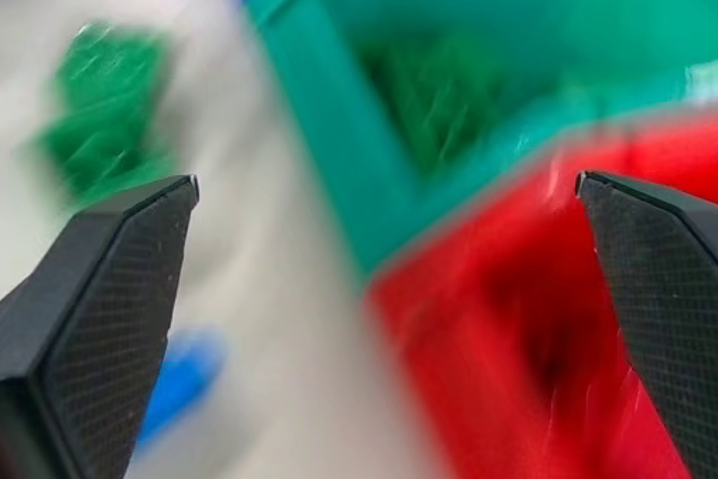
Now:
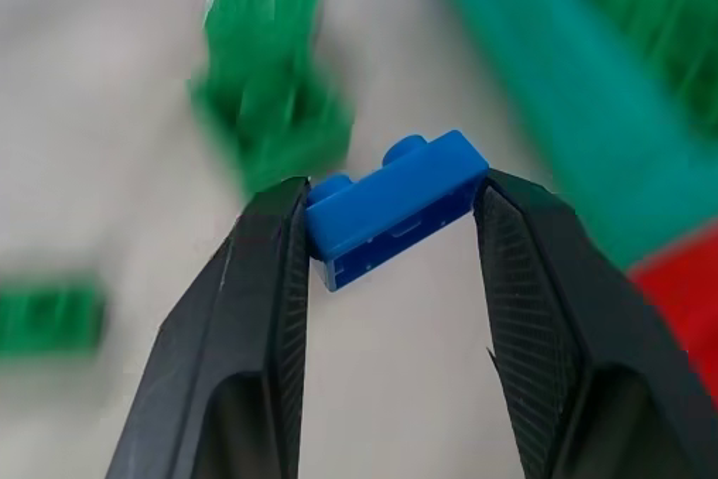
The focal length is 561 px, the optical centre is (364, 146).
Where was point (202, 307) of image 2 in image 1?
on the gripper
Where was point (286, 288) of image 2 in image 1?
on the gripper
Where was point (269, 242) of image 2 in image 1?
on the gripper
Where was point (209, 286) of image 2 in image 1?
on the gripper
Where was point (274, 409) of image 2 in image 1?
on the gripper
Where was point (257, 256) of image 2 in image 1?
on the gripper
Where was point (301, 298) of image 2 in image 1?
on the gripper
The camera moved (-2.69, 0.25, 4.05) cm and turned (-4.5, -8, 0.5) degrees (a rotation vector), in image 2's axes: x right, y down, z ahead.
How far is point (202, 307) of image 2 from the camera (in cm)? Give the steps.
Match in image 1: it moves with the camera, so can't triangulate
Depth ≈ 6.6 cm
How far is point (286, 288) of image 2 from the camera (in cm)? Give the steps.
Match in image 1: it moves with the camera, so can't triangulate
Depth ≈ 6.9 cm
